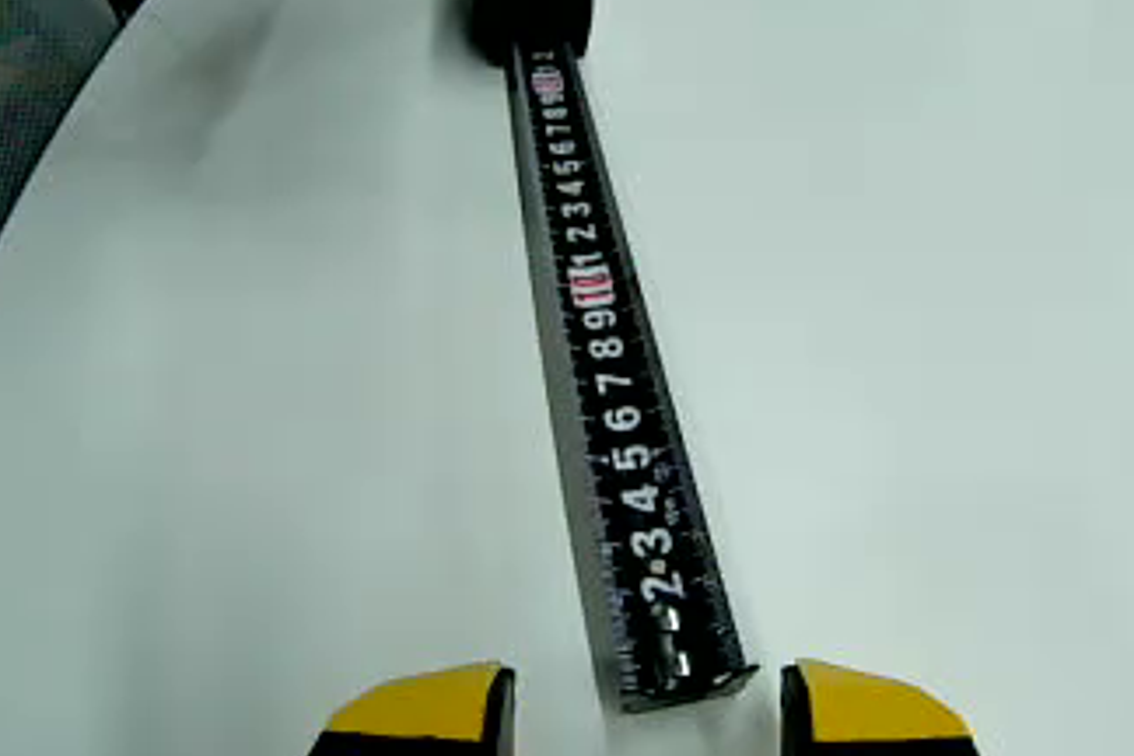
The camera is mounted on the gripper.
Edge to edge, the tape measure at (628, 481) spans 2.7 cm.
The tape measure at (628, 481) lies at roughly 15.0 cm from the camera.
